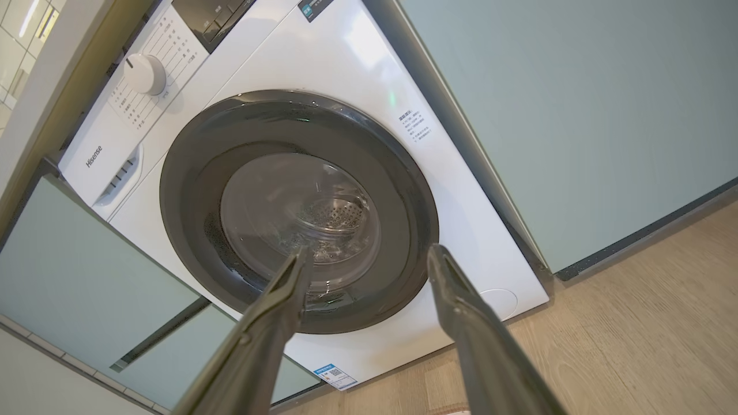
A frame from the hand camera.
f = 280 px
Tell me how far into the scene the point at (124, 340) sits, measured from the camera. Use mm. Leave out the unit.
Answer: 729
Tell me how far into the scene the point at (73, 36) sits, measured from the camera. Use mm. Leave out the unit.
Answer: 416
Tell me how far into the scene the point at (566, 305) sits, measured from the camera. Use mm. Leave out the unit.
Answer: 616
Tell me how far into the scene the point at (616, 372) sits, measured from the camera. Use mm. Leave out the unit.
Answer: 474
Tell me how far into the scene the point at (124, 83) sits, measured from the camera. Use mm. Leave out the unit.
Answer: 455
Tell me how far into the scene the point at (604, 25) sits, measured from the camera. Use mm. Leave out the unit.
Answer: 398
